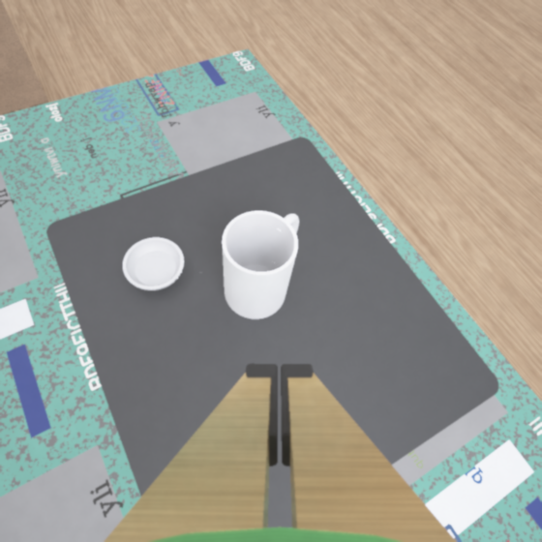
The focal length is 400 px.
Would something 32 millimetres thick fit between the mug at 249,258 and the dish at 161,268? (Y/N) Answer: Y
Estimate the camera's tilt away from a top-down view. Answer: 29 degrees
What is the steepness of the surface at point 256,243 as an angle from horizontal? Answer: 90 degrees
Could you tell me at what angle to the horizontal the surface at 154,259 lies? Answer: 0 degrees
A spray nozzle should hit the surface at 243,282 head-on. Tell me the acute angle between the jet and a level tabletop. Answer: 0 degrees
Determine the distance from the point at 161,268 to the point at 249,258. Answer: 109 millimetres
